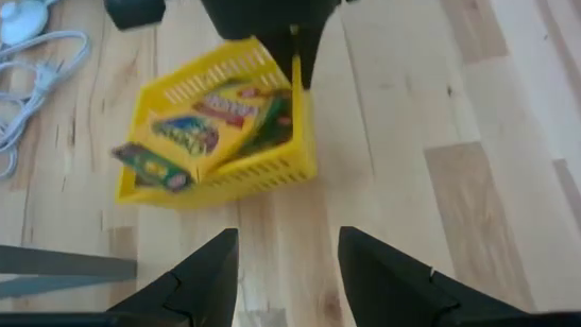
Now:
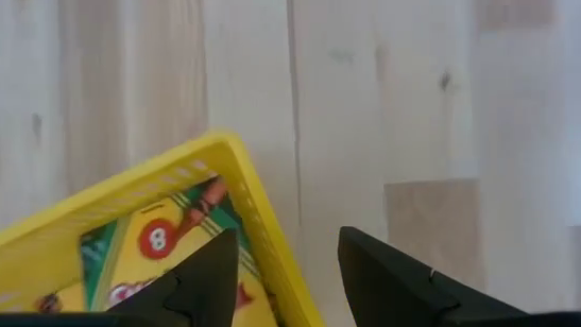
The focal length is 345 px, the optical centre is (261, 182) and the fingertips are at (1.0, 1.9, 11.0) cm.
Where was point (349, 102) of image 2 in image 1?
[394, 108]
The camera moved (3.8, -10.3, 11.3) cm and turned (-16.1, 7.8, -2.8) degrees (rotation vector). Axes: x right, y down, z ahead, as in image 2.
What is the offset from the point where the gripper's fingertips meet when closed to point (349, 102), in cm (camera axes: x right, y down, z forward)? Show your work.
Match in image 1: (394, 108)
Lens distortion: small
Without the rotation = (394, 108) rotated by (16.1, -7.8, 2.8) degrees = (359, 9)
Disparity in y = 9 - 102 = -93 px
Pixels from centre = 9 - 182 = -173 px
Depth = (focal length × move down - pixels from centre × move ahead) / disparity = (345 × (-10.3) - (-173) × 11.3) / (-93) = (-3553.5 - (-1954.9)) / (-93) = -1598.6 / (-93) = 17.2 cm
Right of the camera = (x - centre x) × depth / focal length = (349 - 261) × 17.2 / 345 = 4.4 cm
Down from the camera = (y - centre y) × depth / focal length = (102 - 182) × 17.2 / 345 = -4.0 cm
From the fingertips = (right, down, depth) - fingertips = (4.4, -4.0, 17.2) - (1.0, 1.9, 11.0) = (3.4, -5.9, 6.2) cm
Between the fingers? no
